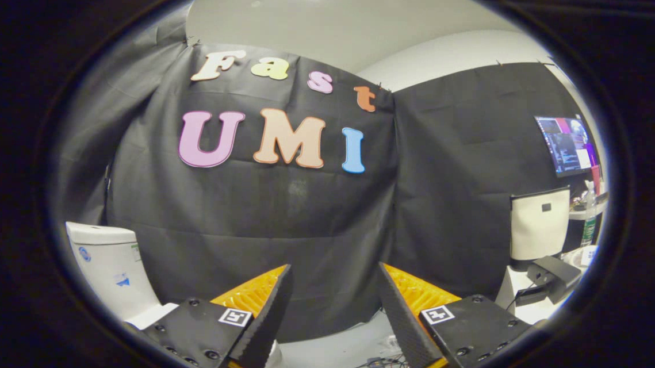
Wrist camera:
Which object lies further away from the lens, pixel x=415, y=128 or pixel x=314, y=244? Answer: Pixel x=415, y=128
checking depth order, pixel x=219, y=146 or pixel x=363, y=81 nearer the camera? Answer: Pixel x=219, y=146
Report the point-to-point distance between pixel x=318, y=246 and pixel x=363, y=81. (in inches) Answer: 51.7 in
